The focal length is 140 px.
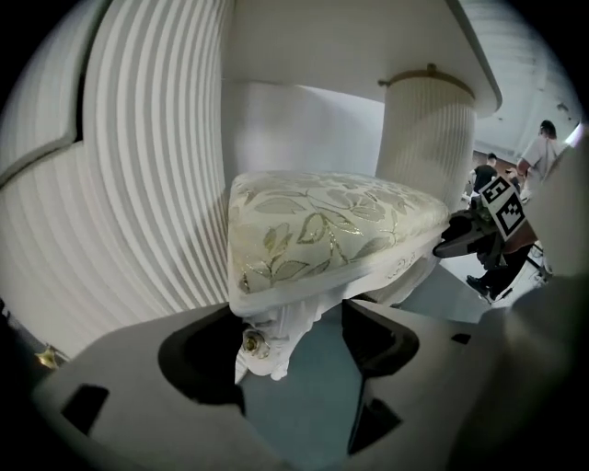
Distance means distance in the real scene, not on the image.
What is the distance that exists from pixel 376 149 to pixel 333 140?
23.3 centimetres

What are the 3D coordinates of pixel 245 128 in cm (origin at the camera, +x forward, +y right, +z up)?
(39.4, -16.9, 36.3)

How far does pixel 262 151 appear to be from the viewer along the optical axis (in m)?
0.454

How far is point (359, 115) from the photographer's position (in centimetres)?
43.5

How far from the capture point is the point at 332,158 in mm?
539

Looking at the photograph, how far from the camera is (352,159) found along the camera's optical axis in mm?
546

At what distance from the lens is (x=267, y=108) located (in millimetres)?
378

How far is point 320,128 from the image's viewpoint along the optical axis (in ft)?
1.534

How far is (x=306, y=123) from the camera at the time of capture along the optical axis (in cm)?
44.4

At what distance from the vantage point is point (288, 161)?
0.503 meters

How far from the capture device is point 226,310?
8.3cm

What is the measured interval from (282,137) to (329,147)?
199 mm

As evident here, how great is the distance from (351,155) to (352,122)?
13.6 centimetres

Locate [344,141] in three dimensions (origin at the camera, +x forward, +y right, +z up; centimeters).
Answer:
(49.8, 20.8, 38.9)

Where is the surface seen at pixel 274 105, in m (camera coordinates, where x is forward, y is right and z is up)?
(0.379, -0.070, 0.450)
